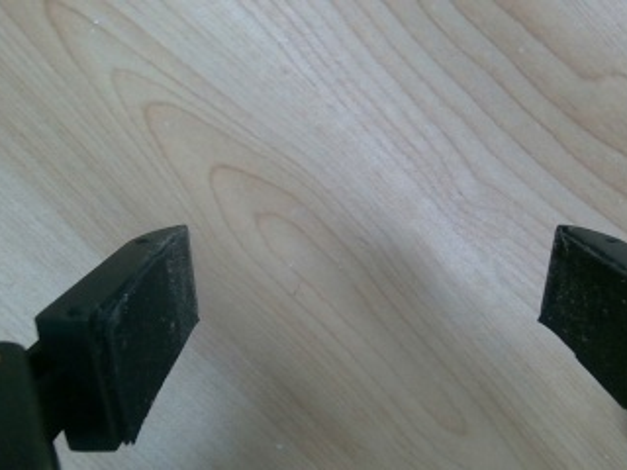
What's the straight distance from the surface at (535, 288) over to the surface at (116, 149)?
151 mm
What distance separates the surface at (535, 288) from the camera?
145 mm
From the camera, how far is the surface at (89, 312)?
64 mm
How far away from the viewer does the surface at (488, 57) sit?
145 mm
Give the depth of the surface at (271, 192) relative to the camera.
144 mm
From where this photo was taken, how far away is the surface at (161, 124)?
144 mm
